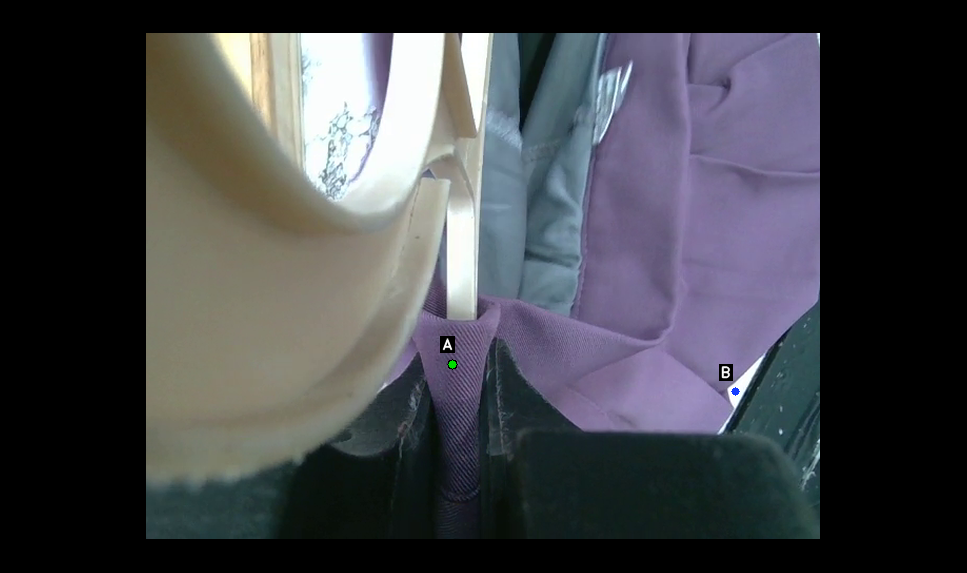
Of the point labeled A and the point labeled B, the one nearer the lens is the point labeled A.
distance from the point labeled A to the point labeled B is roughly 0.34 m
